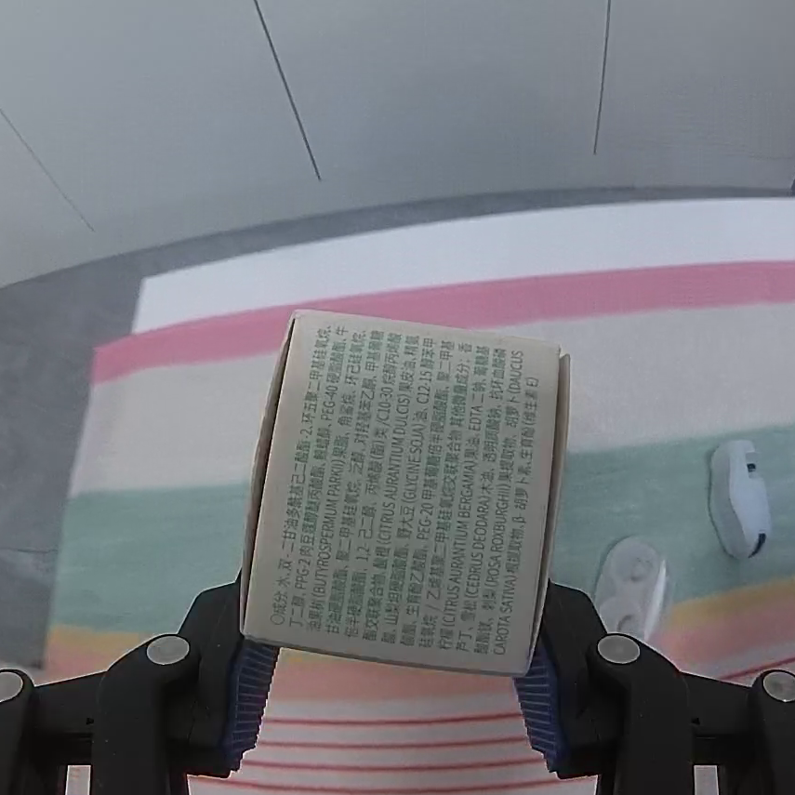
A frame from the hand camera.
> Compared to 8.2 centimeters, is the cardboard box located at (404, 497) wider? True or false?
false
